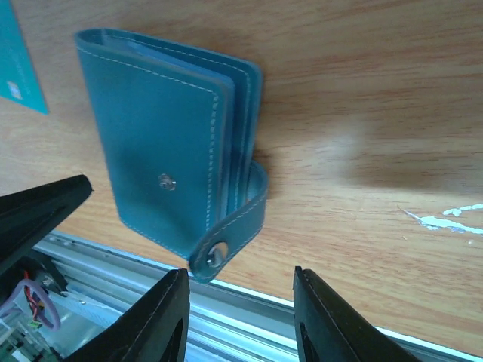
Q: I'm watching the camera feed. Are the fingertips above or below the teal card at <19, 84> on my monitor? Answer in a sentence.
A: The fingertips appear below the teal card at <19, 84> in the picture.
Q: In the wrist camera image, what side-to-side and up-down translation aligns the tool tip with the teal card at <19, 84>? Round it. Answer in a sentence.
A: You'd go 0.14 metres left and 0.04 metres up.
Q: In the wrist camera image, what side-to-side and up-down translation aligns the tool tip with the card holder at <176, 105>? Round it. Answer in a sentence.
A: You'd go 0.02 metres left and 0.05 metres up.
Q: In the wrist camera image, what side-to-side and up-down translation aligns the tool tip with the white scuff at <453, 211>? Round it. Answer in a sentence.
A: You'd go 0.07 metres right and 0.02 metres up.
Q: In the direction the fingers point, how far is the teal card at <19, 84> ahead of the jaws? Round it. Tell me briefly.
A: Looks like 0.12 metres.
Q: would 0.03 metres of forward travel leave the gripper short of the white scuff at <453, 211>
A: no
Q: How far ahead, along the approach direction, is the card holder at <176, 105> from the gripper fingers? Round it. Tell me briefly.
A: 0.03 metres in the pointing direction.
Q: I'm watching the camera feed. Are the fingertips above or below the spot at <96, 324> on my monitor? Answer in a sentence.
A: In the picture, the fingertips are above the spot at <96, 324>.
